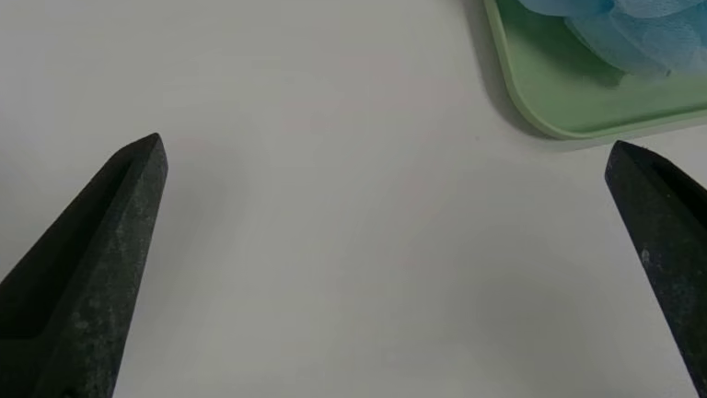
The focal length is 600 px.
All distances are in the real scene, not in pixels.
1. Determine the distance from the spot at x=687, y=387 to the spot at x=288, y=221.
20.7 centimetres.
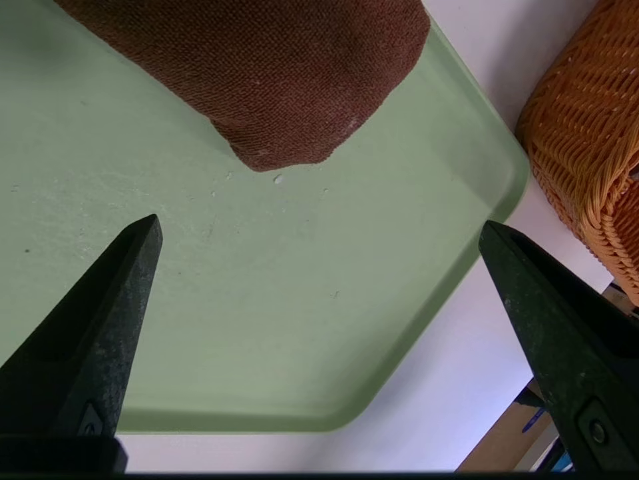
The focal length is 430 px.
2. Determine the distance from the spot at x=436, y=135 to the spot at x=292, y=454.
28.5 centimetres.
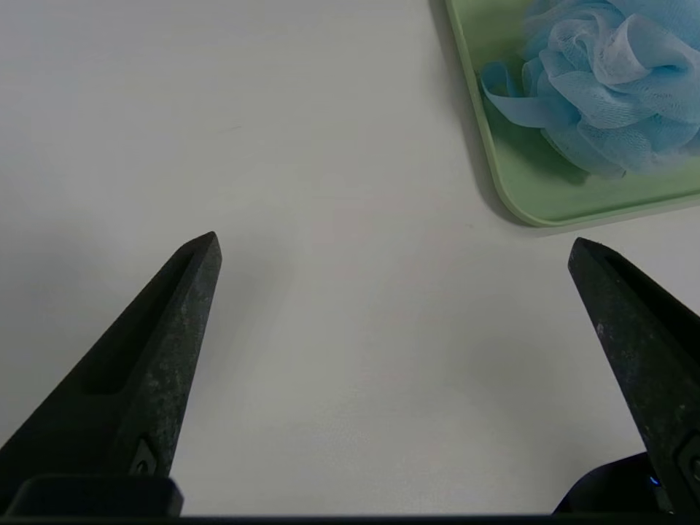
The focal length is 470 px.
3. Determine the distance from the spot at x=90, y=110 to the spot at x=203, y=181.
7.4 centimetres.
